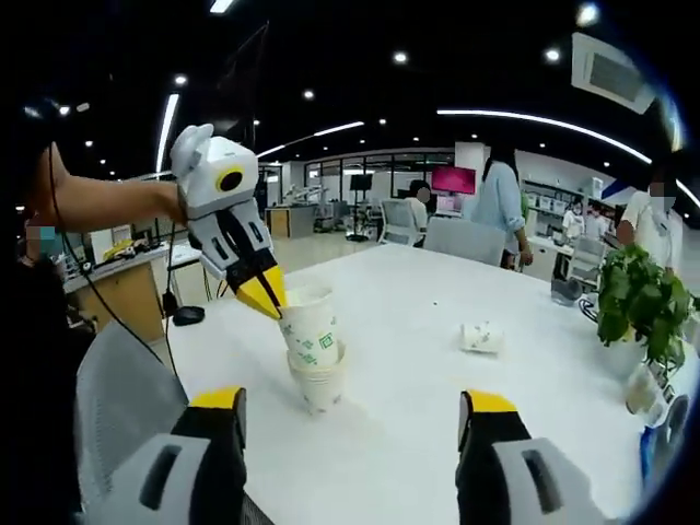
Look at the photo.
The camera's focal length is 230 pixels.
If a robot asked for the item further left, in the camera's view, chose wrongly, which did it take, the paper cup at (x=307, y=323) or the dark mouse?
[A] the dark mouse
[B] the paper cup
B
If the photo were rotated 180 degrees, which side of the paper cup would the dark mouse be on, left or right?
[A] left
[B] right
B
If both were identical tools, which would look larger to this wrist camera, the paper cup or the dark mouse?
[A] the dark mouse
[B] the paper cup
B
